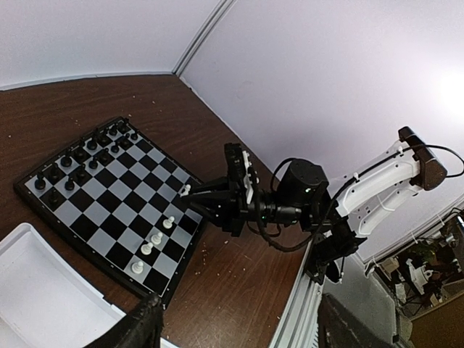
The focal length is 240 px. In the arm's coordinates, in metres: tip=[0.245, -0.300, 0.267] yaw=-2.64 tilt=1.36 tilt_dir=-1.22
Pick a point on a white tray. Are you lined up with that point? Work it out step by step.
White tray: at (51, 307)
Where the gripper would land, going straight down: below the image
Gap right in the image ≈ -0.099 m
Gap up in the image ≈ 0.020 m
Image right, in the arm's axes = (cos(yaw), sin(yaw)) = (cos(-2.64), sin(-2.64)) = (-0.877, -0.481)
Image up, in the arm's axes = (-sin(yaw), cos(yaw)) = (0.481, -0.877)
Move = gap right × image right + gap up × image up = -0.099 × (-0.877, -0.481) + 0.020 × (0.481, -0.877) = (0.096, 0.030) m
New position = tip + move = (0.245, -0.300) + (0.096, 0.030) = (0.341, -0.270) m
Length of the move = √(0.096² + 0.030²) = 0.101 m
Lined up (within 0.02 m)? 0.101 ≥ 0.02, so no
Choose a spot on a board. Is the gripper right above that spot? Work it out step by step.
Board: at (119, 202)
Where the gripper would land, going straight down: below the image
Gap right in the image ≈ -0.069 m
Gap up in the image ≈ 0.210 m
Image right, in the arm's axes = (cos(yaw), sin(yaw)) = (cos(-2.64), sin(-2.64)) = (-0.877, -0.481)
Image up, in the arm's axes = (-sin(yaw), cos(yaw)) = (0.481, -0.877)
Move = gap right × image right + gap up × image up = -0.069 × (-0.877, -0.481) + 0.210 × (0.481, -0.877) = (0.162, -0.151) m
New position = tip + move = (0.245, -0.300) + (0.162, -0.151) = (0.407, -0.451) m
Length of the move = √(0.162² + (-0.151)²) = 0.221 m
Lined up (within 0.02 m)? 0.221 ≥ 0.02, so no
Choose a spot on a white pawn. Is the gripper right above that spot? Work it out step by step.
White pawn: at (168, 222)
Where the gripper would land, going straight down: below the image
Gap right in the image ≈ 0.016 m
Gap up in the image ≈ 0.210 m
Image right, in the arm's axes = (cos(yaw), sin(yaw)) = (cos(-2.64), sin(-2.64)) = (-0.877, -0.481)
Image up, in the arm's axes = (-sin(yaw), cos(yaw)) = (0.481, -0.877)
Move = gap right × image right + gap up × image up = 0.016 × (-0.877, -0.481) + 0.210 × (0.481, -0.877) = (0.087, -0.192) m
New position = tip + move = (0.245, -0.300) + (0.087, -0.192) = (0.332, -0.492) m
Length of the move = √(0.087² + (-0.192)²) = 0.211 m
Lined up (within 0.02 m)? 0.211 ≥ 0.02, so no
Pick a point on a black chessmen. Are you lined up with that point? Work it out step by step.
Black chessmen: at (39, 184)
Where the gripper would land, going straight down: below the image
Gap right in the image ≈ -0.192 m
Gap up in the image ≈ 0.162 m
Image right, in the arm's axes = (cos(yaw), sin(yaw)) = (cos(-2.64), sin(-2.64)) = (-0.877, -0.481)
Image up, in the arm's axes = (-sin(yaw), cos(yaw)) = (0.481, -0.877)
Move = gap right × image right + gap up × image up = -0.192 × (-0.877, -0.481) + 0.162 × (0.481, -0.877) = (0.246, -0.050) m
New position = tip + move = (0.245, -0.300) + (0.246, -0.050) = (0.491, -0.350) m
Length of the move = √(0.246² + (-0.050)²) = 0.251 m
Lined up (within 0.02 m)? 0.251 ≥ 0.02, so no
